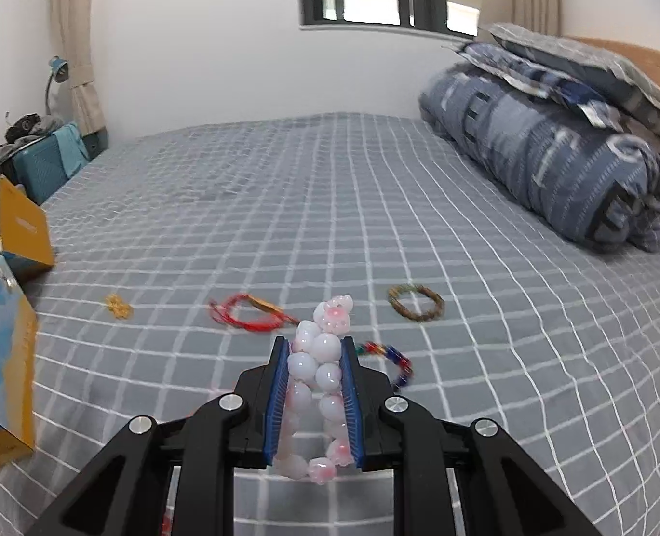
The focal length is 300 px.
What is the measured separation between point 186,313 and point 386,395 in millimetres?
292

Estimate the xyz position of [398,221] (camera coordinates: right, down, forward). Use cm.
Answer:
(11.9, -8.1, 50.3)

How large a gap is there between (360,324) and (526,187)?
1.747 ft

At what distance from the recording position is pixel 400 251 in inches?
16.40

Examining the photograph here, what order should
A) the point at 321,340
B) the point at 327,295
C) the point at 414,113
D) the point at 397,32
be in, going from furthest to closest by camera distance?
the point at 414,113 > the point at 397,32 > the point at 327,295 > the point at 321,340

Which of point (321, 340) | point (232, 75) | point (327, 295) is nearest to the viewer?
point (321, 340)

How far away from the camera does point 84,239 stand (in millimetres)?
477

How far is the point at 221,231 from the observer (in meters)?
0.480

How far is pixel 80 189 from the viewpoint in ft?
2.432

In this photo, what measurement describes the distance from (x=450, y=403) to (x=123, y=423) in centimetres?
29.1

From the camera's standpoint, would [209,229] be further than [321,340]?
Yes

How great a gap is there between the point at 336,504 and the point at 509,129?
74.4 centimetres

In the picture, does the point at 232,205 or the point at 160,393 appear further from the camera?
the point at 232,205

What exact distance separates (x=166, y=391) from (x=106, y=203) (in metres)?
0.691

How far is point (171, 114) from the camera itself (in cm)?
102.2

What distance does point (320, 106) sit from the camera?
105.2cm

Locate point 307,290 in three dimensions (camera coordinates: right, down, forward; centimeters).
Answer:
(-2.6, 2.7, 34.4)

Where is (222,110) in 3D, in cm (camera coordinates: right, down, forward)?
(-43.1, -65.1, 103.8)

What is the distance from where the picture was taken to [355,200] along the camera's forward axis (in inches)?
22.89

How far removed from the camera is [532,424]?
191 millimetres

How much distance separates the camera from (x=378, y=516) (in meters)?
0.149

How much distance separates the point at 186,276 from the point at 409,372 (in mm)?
305

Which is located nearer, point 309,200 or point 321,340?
point 321,340
